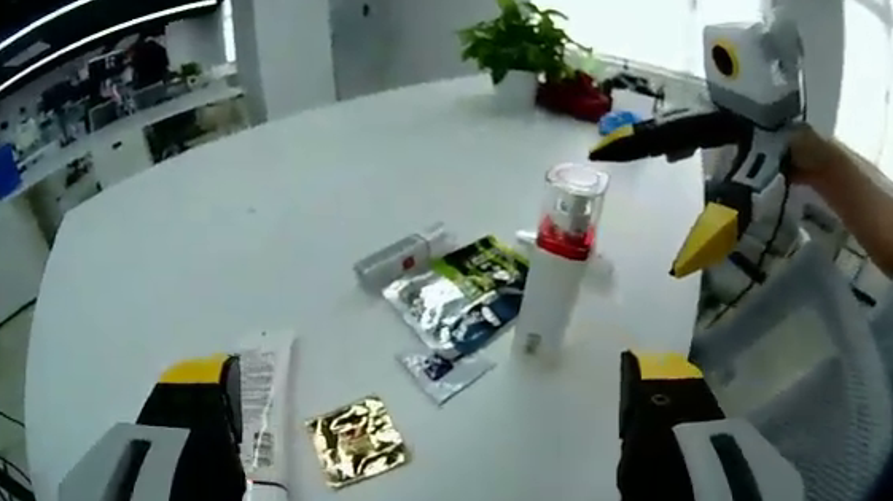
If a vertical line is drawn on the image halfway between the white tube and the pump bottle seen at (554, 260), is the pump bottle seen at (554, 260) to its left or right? right
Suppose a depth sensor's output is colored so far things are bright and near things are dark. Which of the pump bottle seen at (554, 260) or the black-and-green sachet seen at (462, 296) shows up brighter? the black-and-green sachet
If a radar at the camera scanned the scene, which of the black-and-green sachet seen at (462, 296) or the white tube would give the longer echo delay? the black-and-green sachet
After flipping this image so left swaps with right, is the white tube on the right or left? right
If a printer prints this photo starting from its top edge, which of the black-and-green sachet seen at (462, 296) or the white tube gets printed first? the black-and-green sachet
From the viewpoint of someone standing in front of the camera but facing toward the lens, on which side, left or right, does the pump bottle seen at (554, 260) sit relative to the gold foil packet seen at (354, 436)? left
